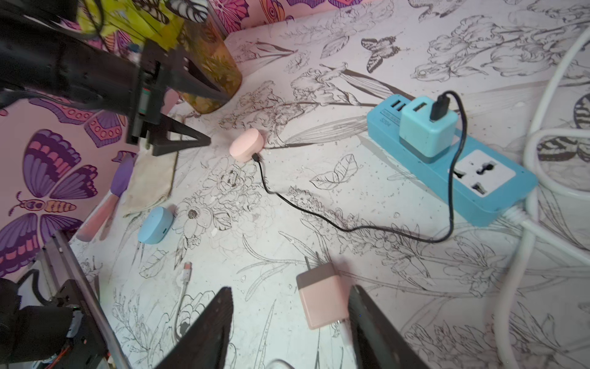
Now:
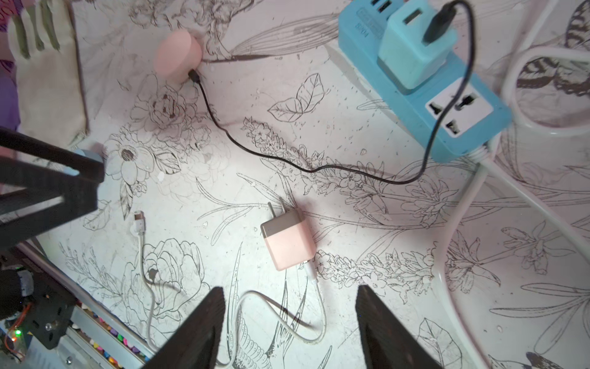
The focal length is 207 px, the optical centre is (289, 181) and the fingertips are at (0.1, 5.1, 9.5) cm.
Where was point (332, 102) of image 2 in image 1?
[365, 174]
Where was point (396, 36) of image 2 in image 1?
[409, 119]
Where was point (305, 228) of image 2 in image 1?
[339, 283]
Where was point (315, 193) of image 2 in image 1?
[351, 253]
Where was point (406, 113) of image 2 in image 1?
[431, 179]
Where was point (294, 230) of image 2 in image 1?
[328, 283]
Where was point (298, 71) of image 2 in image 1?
[336, 153]
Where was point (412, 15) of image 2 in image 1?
[419, 106]
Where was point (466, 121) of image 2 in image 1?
[491, 183]
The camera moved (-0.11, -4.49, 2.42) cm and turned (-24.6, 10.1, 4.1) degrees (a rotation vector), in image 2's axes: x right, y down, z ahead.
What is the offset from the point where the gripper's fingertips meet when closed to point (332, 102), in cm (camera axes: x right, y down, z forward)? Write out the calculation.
Same point in image 1: (365, 174)
Lens distortion: small, but non-square pixels can throw off triangulation
Depth ≈ 21.7 cm
Right of the camera ≈ 4.5 cm
Down from the camera ≈ -7.7 cm
From the fingertips = (right, down, depth) - fingertips = (4.5, -7.7, 21.7) - (0.1, 5.1, 9.5) = (4.4, -12.8, 12.2) cm
If I closed now, would that point be between the fingertips? no
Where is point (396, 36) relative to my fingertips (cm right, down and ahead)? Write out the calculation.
Same point in image 1: (409, 119)
Lens distortion: small
Corrected for the turn = (409, 119) rotated by (24.6, -10.1, -4.1) degrees = (379, 2)
Shift in y = 2 - 36 = -34 px
Pixels from centre = 2 - 181 = -179 px
Depth = (focal length × move down - pixels from centre × move ahead) / shift = (207 × (-4.49) - (-179) × 2.42) / (-34) = (-929.43 - (-433.18)) / (-34) = -496.25 / (-34) = 14.6 cm
Right of the camera ≈ 7.5 cm
Down from the camera ≈ -9.5 cm
From the fingertips = (right, down, depth) - fingertips = (7.5, -9.5, 14.6) - (0.1, 5.1, 9.5) = (7.4, -14.6, 5.1) cm
If I closed now, would that point be between the fingertips? no
